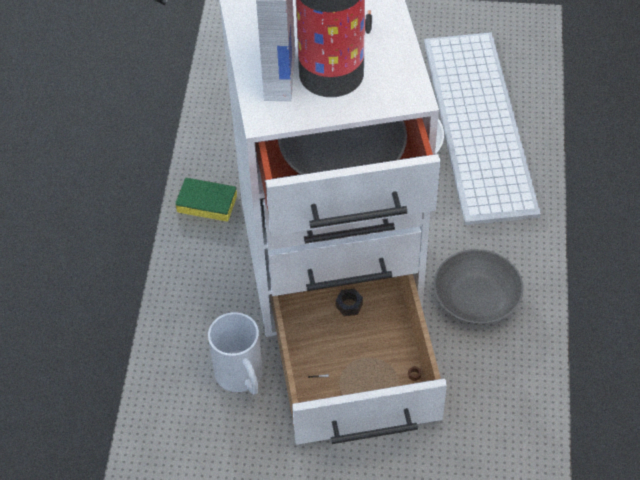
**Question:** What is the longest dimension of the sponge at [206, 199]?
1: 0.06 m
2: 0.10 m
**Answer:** 2

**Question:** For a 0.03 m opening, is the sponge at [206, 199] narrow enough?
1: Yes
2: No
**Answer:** 2

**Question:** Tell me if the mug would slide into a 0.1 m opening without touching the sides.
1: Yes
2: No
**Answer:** 1

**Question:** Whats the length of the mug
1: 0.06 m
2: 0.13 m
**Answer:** 2

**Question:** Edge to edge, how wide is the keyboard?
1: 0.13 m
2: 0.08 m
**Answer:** 1

